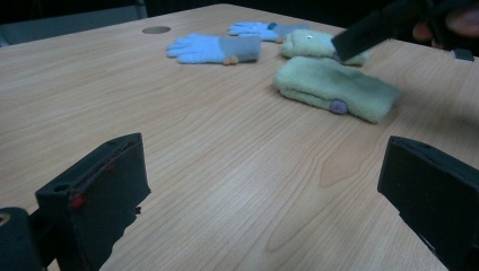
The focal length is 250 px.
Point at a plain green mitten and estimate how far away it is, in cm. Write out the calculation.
Position in the image: (313, 81)
Edge pixels: (279, 69), (391, 104)
Size in the image = √((391 − 279)² + (104 − 69)²) = 117 px
True size ≈ 10.8 cm
Distance from the camera = focal length × true size ÷ size in the image = 250 × 10.8 ÷ 117 = 23.1 cm
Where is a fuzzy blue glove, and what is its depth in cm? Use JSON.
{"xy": [197, 49], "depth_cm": 33.8}
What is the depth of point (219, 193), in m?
0.16
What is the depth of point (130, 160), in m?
0.08
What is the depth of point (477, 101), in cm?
25.4
